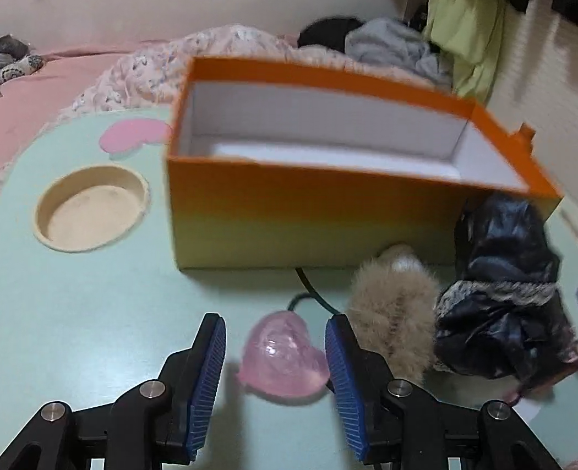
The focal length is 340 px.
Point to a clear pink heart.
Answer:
(283, 358)

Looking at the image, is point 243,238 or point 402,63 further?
point 402,63

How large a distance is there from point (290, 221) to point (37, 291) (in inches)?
5.36

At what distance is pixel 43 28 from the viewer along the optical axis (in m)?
0.91

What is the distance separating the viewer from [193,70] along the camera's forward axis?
0.20 meters

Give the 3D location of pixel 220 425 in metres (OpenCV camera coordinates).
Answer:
(-0.027, 0.077, 0.119)

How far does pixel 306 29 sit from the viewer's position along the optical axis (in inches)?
46.11

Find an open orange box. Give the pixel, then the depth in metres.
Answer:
(330, 212), 0.149 metres

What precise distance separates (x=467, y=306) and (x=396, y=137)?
0.19 m

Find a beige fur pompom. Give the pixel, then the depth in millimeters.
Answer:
(391, 311), 126 millimeters

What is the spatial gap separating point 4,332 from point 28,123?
809mm

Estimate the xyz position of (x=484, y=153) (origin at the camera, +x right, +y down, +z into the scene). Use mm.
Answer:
(164, -68, 244)

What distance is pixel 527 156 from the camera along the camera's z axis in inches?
7.84

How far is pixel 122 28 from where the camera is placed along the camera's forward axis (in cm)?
104.5

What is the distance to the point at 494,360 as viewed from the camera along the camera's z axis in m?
0.12

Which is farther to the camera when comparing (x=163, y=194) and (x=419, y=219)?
(x=163, y=194)

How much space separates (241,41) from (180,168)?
526mm

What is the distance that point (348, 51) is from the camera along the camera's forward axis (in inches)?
44.59

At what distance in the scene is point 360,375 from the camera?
3.33 inches

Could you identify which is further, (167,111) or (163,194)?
(167,111)

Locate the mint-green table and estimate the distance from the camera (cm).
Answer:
[55,338], 12.6 cm
